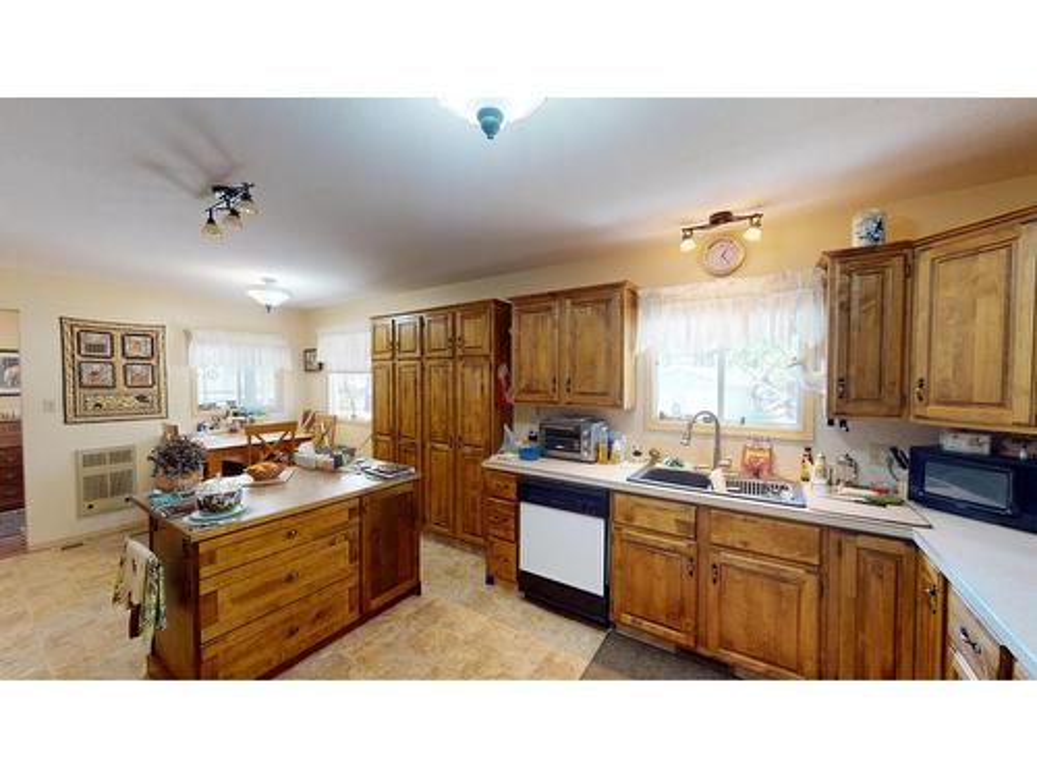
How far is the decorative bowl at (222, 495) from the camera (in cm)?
172.4
